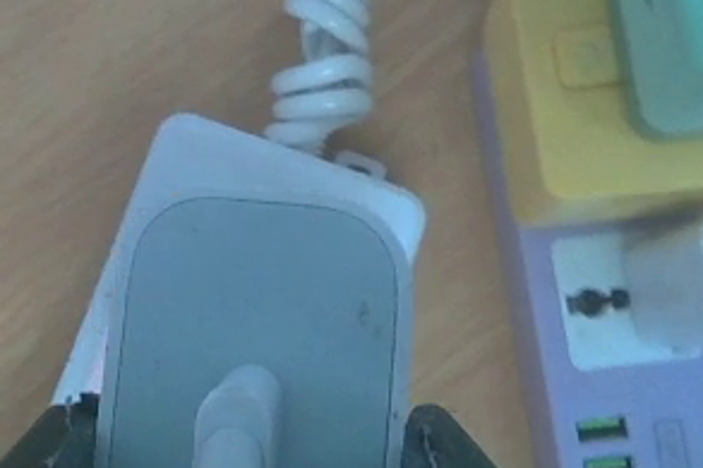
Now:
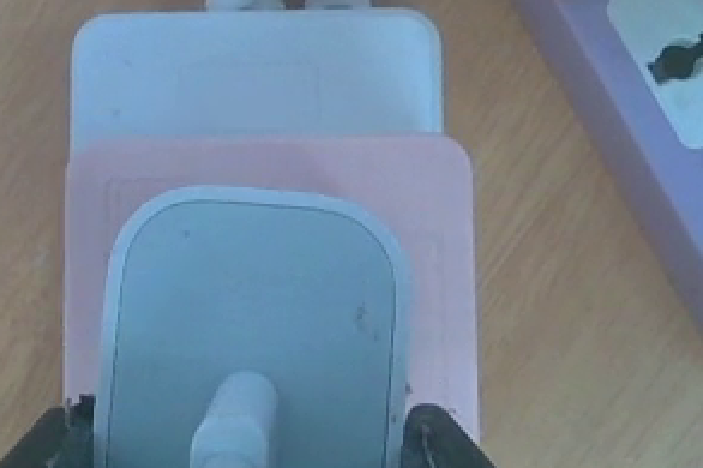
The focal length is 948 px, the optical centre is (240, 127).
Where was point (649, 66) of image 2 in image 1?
[567, 297]
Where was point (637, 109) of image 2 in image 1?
[548, 325]
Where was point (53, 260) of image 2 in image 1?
[82, 275]
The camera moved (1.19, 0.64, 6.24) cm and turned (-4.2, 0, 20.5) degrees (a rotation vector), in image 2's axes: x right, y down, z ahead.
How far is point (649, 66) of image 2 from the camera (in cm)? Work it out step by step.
Same point in image 1: (567, 297)
Lens distortion: small
With the camera's turn undone = (567, 297) rotated by (4.2, 0, -20.5) degrees = (591, 104)
Disparity in x = 591 - 649 = -58 px
Pixels from centre = 591 - 240 = 351 px
Depth = (focal length · move right - pixels from centre · move ahead) / disparity = (948 · 1.19 - 351 · 6.24) / (-58) = (1128.12 - 2190.24) / (-58) = -1062.12 / (-58) = 18.3 cm
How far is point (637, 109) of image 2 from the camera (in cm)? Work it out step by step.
Same point in image 1: (548, 325)
Lens distortion: small
With the camera's turn undone = (548, 325) rotated by (4.2, 0, -20.5) degrees = (583, 136)
Disparity in x = 583 - 637 = -54 px
Pixels from centre = 583 - 240 = 343 px
Depth = (focal length · move right - pixels from centre · move ahead) / disparity = (948 · 1.19 - 343 · 6.24) / (-54) = (1128.12 - 2140.32) / (-54) = -1012.2 / (-54) = 18.7 cm
